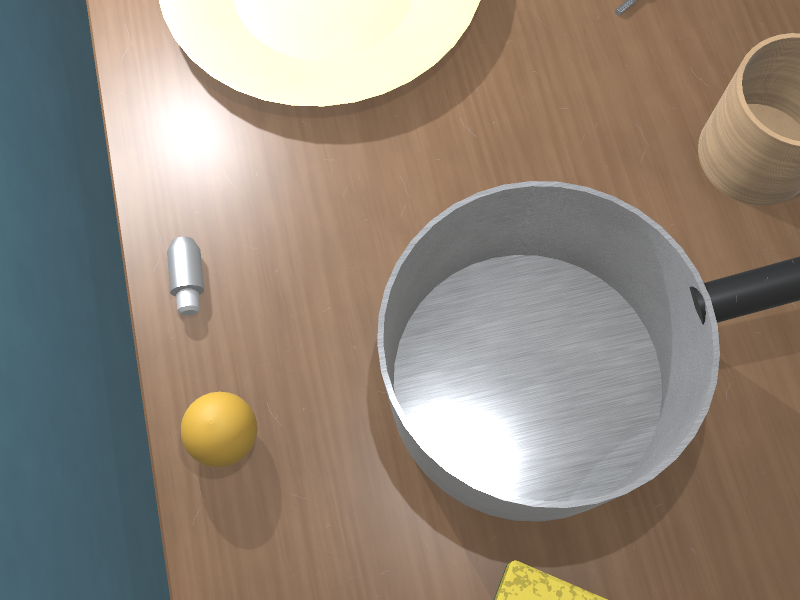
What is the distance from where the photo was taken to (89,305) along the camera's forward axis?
0.981 meters

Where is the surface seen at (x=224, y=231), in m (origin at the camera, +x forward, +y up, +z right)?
(0.576, 0.044, -0.112)

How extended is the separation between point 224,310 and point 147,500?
556 millimetres

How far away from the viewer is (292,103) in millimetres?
578

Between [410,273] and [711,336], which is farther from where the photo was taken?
[410,273]

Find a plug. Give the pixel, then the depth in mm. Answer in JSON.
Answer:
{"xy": [185, 274], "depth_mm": 546}

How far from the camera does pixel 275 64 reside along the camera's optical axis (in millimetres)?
606

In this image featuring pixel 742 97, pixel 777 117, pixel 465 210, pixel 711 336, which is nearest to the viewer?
pixel 711 336

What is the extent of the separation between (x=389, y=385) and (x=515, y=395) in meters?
0.117

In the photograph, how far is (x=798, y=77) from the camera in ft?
1.828

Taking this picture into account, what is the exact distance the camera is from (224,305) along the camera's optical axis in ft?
1.837

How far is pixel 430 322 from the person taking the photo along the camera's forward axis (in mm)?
549

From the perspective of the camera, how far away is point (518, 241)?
0.543 meters

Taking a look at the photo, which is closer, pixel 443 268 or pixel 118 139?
pixel 443 268

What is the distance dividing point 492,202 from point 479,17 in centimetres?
19.9

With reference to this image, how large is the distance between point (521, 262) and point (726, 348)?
133 millimetres

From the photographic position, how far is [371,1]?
626mm

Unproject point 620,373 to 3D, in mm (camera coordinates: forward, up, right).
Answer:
(536, -44, 131)
